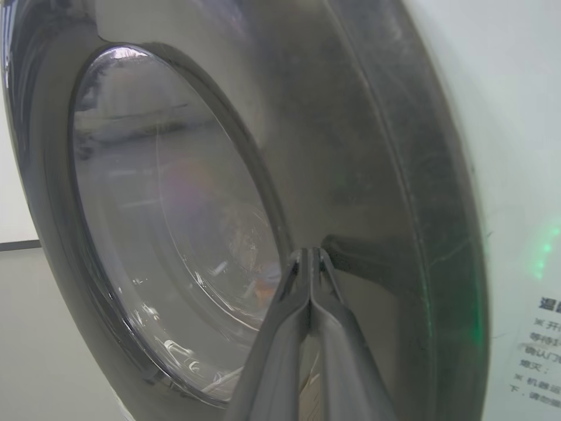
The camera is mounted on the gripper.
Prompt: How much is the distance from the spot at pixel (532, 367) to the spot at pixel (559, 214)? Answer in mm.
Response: 51mm

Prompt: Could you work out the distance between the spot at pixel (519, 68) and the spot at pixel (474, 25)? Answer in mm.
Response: 17mm

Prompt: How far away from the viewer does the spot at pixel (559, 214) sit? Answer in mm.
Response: 71mm

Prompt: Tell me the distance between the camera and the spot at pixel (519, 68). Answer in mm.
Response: 69mm

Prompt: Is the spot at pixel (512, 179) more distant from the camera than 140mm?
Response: no

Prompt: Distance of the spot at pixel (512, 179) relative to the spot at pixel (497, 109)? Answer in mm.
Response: 20mm

